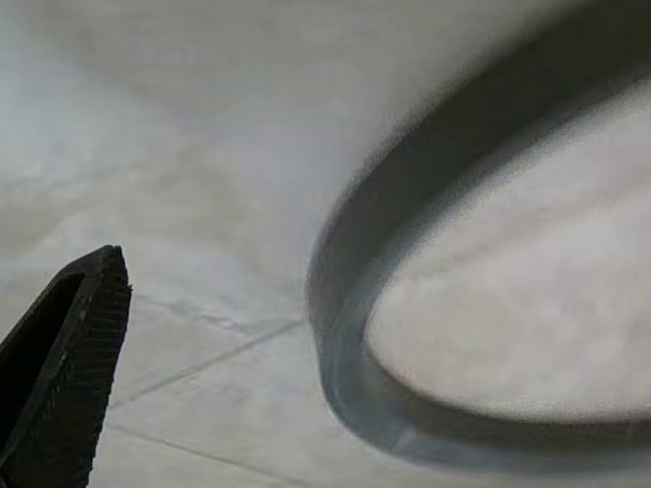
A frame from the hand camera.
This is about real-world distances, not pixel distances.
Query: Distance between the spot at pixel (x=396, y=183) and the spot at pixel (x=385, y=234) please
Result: 1.3 cm
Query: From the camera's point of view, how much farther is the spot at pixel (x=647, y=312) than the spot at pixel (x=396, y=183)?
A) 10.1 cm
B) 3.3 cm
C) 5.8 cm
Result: C
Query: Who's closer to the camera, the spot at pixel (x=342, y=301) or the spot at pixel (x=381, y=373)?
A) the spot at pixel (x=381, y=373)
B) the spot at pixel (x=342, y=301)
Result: B
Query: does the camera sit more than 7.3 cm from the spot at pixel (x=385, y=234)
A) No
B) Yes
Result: B
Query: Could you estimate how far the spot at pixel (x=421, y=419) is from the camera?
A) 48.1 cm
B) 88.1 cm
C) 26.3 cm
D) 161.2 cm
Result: C
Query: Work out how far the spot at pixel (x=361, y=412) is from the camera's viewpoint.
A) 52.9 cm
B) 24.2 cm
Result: B
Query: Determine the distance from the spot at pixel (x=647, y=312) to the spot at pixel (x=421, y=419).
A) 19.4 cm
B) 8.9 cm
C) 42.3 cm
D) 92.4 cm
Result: B
